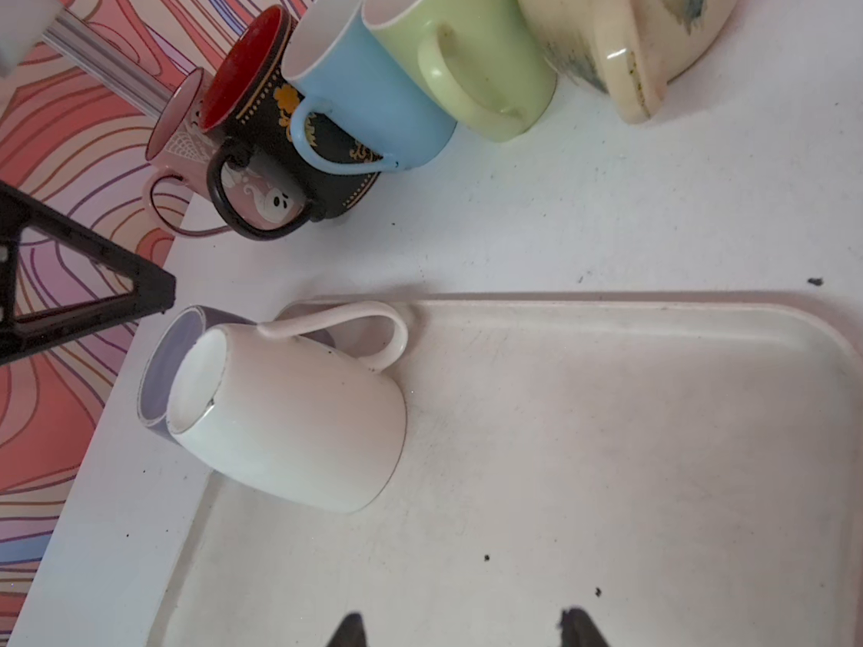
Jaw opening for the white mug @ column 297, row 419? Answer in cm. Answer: 11.7 cm
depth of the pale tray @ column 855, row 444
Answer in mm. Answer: 162 mm
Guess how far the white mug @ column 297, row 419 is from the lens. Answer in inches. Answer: 9.7 in
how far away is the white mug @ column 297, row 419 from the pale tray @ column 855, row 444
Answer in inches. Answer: 8.6 in
